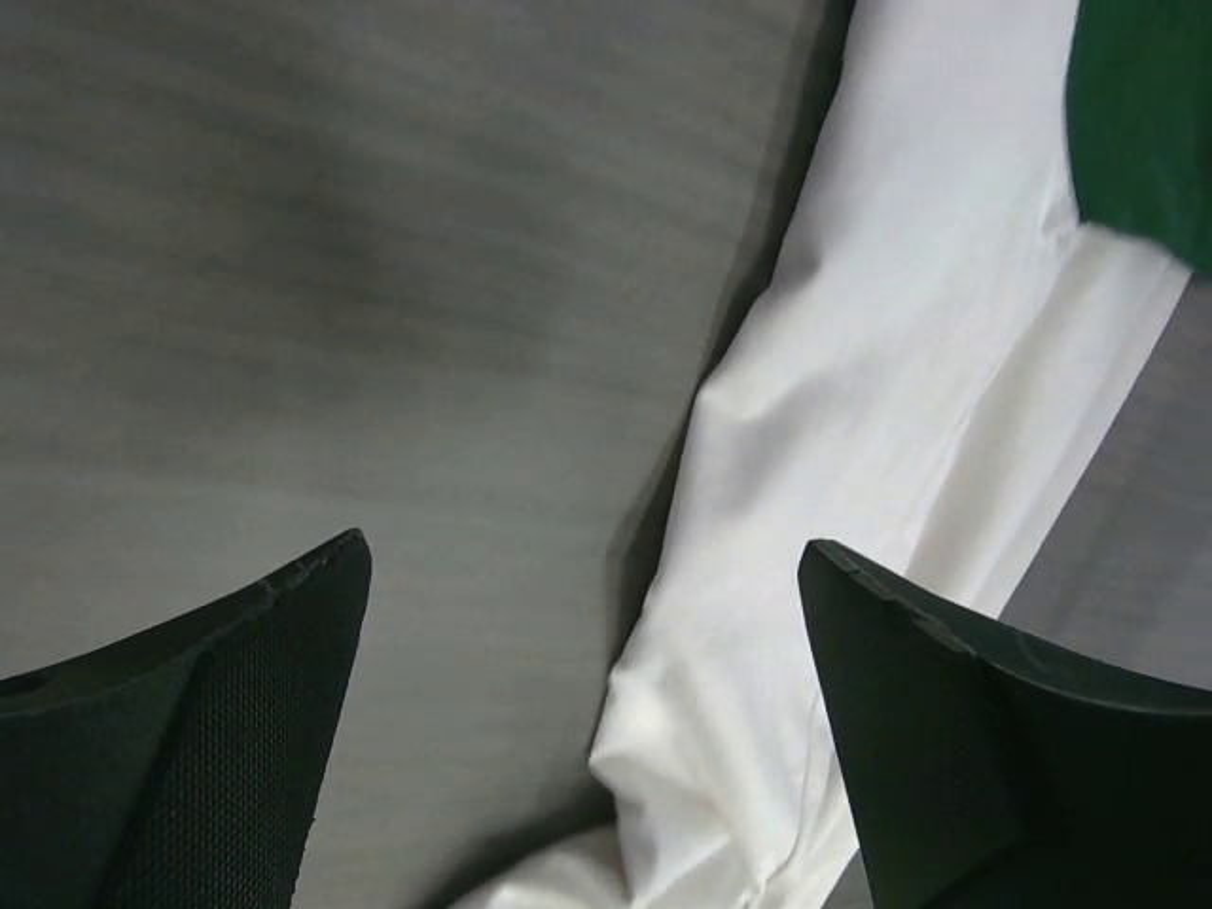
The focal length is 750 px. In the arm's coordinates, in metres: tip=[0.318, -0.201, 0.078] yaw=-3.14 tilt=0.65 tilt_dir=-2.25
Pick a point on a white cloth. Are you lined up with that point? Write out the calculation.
White cloth: pixel (923, 383)
Going straight down, the gripper lands at: (491, 445)
Offset right in the picture ~ 0.134 m
Offset up in the picture ~ 0.008 m
Picture right, in the arm's axes = (cos(yaw), sin(yaw)) = (cos(-3.14), sin(-3.14)) = (-1.000, -0.002)
Picture up, in the arm's axes = (-sin(yaw), cos(yaw)) = (0.002, -1.000)
Move = offset right * picture right + offset up * picture up = 0.134 * (-1.000, -0.002) + 0.008 * (0.002, -1.000) = (-0.134, -0.008) m
Target = tip + move = (0.318, -0.201) + (-0.134, -0.008) = (0.184, -0.209) m
Length of the move = sqrt((-0.134)**2 + (-0.008)**2) = 0.134 m
Lined up (within 0.02 m)? 0.134 >= 0.02, so no
